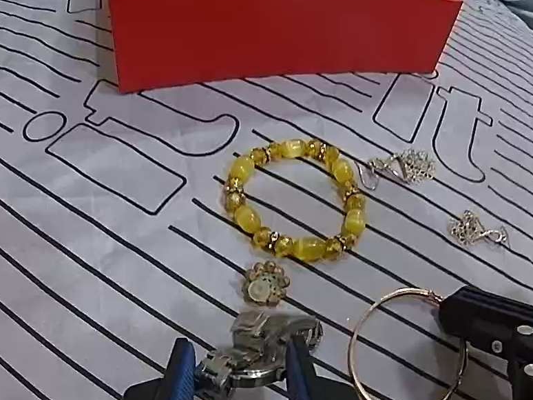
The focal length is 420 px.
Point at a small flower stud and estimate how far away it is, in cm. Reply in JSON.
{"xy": [267, 282], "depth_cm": 18.1}
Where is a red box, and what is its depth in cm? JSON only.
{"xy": [278, 24], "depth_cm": 22.0}
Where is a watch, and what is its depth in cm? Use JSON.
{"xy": [262, 353], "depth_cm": 12.1}
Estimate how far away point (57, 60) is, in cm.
25.3
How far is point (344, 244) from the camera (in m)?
0.193
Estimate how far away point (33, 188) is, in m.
0.196
